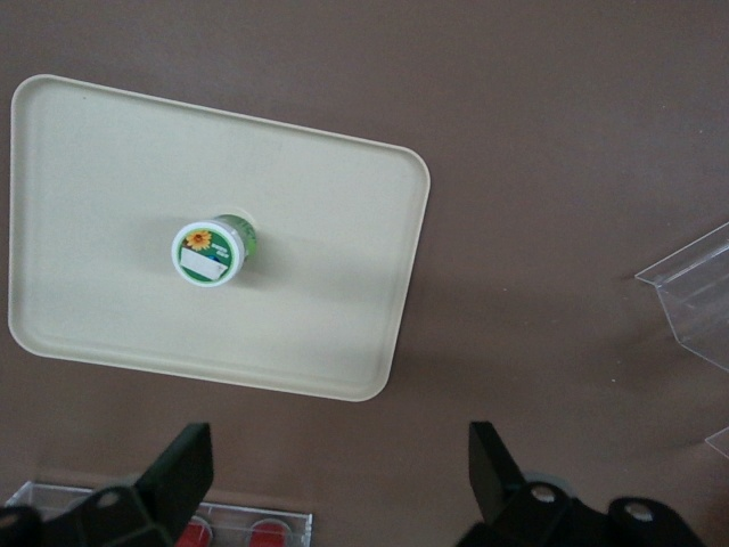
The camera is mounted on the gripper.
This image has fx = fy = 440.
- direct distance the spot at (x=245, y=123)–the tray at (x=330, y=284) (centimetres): 17.5
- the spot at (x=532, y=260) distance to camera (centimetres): 46.2
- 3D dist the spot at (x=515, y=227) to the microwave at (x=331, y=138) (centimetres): Not in the image
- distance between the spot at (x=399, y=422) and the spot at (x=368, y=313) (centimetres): 13.4
